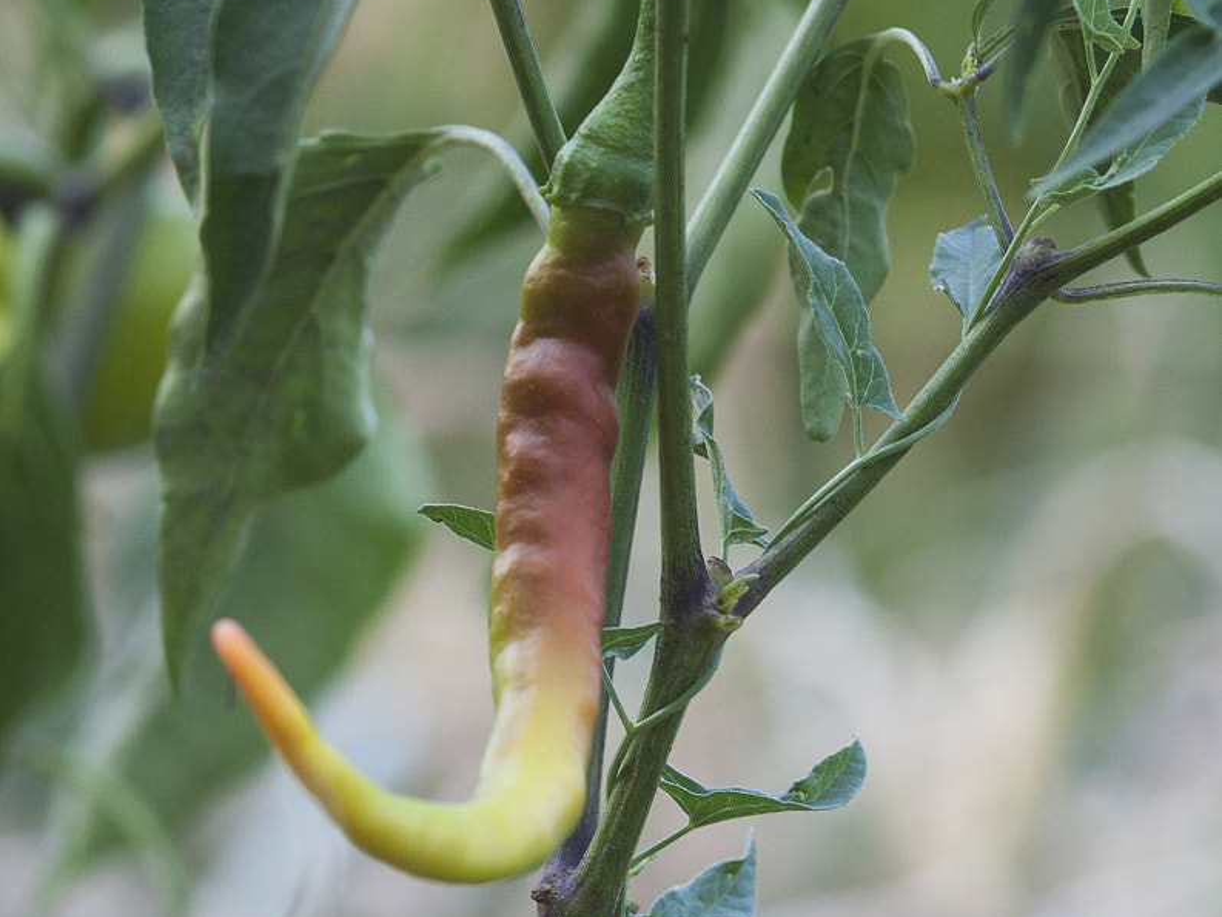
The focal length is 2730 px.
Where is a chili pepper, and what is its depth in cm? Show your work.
Pixel: (524, 586)
Edge pixels: (429, 874), (629, 216)
Size in the image = √((629 − 429)² + (874 − 216)²) = 688 px
Real size ≈ 7.6 cm
Distance from the camera = focal length × real size ÷ size in the image = 2730 × 7.6 ÷ 688 = 30.2 cm
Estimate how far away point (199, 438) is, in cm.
33.2
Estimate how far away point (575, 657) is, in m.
0.30
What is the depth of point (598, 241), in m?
0.31
